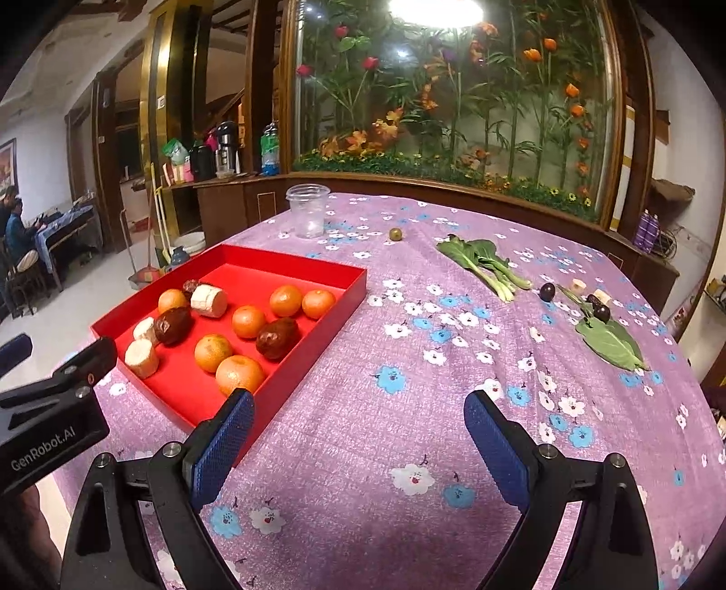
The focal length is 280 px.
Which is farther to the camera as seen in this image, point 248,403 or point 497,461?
point 248,403

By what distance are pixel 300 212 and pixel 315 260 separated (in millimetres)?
174

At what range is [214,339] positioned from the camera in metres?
0.204

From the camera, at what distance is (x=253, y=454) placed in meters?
0.156

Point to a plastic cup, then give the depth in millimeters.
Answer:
[308,209], 444 millimeters

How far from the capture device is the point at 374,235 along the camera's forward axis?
48.4 centimetres

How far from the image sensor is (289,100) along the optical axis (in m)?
1.162

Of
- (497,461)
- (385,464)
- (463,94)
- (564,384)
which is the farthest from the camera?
(463,94)

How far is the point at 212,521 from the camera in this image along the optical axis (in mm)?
112

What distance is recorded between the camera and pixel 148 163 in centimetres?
147.7

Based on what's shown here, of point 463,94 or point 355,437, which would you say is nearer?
point 355,437

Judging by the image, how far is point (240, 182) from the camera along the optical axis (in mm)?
1314

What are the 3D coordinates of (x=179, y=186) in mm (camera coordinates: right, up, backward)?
(-1187, 839, -1424)

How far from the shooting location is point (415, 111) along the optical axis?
1078 millimetres

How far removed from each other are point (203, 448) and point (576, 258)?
0.712 m

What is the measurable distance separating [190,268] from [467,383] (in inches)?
14.00

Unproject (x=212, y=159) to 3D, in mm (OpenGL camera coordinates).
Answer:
(-924, 970, -1389)

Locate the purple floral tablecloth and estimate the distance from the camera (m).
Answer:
[408, 409], 0.194 m

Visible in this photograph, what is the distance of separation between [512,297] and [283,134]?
1.473m
